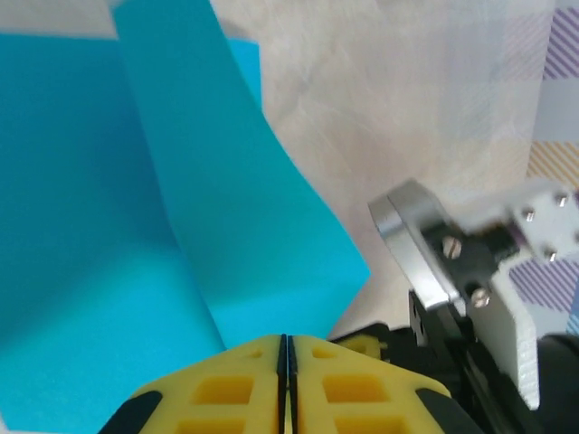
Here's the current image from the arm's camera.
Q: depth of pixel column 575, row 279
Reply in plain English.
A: Along the camera's viewing axis, pixel column 575, row 279 is 0.53 metres out.
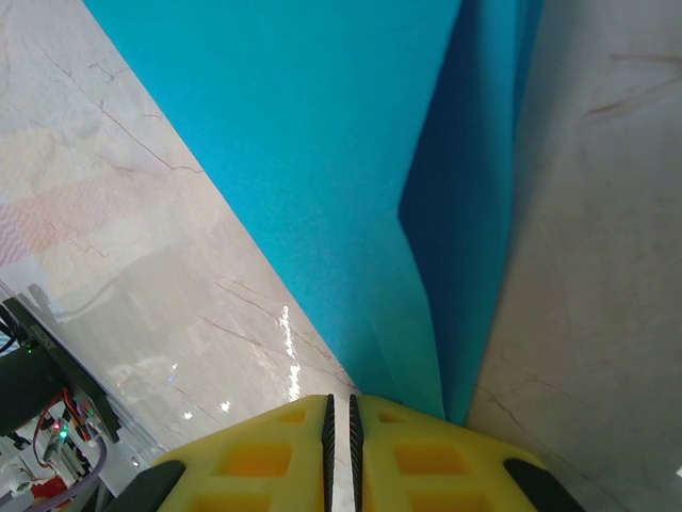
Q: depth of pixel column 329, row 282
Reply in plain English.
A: Along the camera's viewing axis, pixel column 329, row 282 is 0.08 metres out.
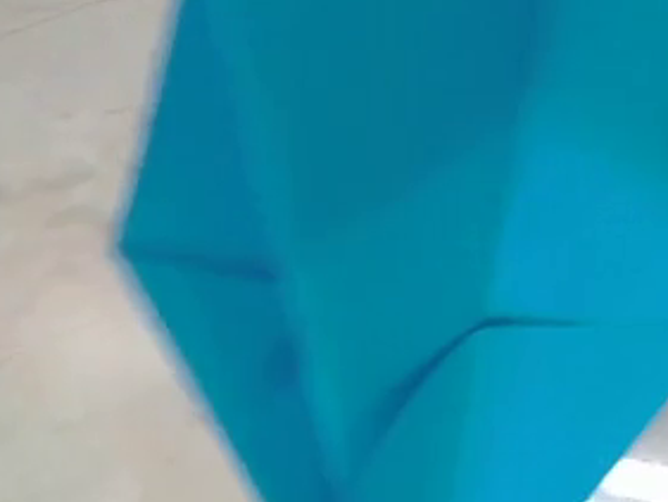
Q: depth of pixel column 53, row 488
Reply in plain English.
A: Along the camera's viewing axis, pixel column 53, row 488 is 0.26 metres out.
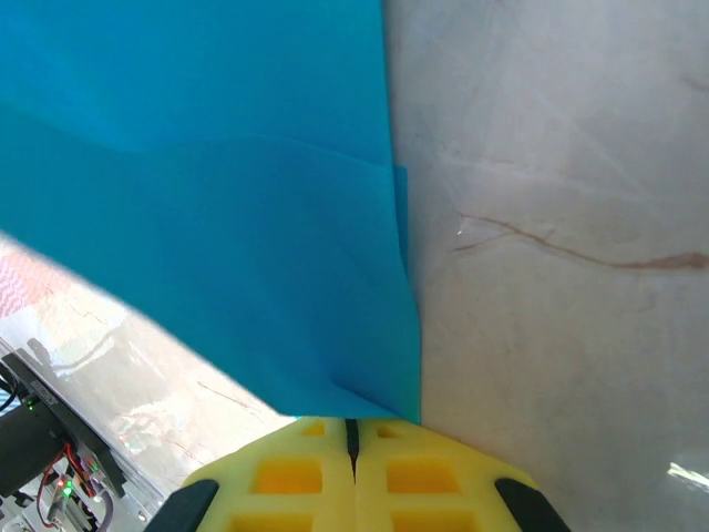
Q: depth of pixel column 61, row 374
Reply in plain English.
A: Along the camera's viewing axis, pixel column 61, row 374 is 0.31 metres out.
